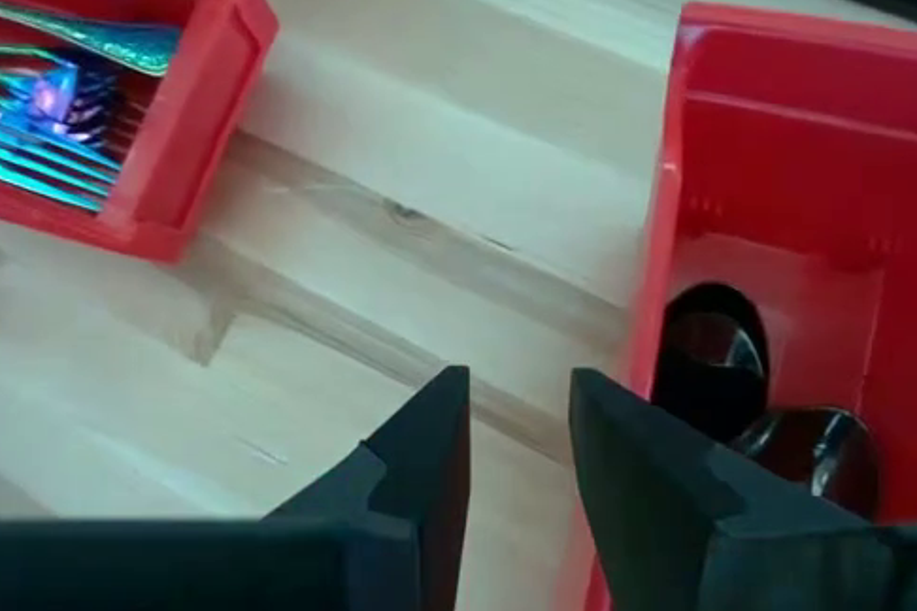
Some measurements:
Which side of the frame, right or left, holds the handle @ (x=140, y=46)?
left

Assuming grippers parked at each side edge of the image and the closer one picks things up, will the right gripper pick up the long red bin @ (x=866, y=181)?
yes

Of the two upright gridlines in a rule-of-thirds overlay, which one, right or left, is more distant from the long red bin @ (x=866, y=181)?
left

